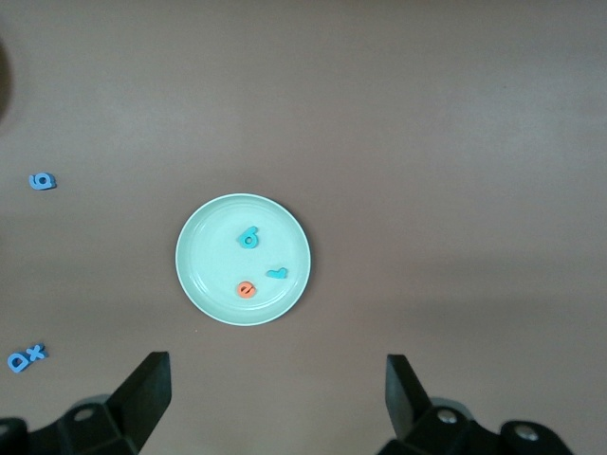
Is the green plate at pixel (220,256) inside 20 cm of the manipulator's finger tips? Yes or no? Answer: no
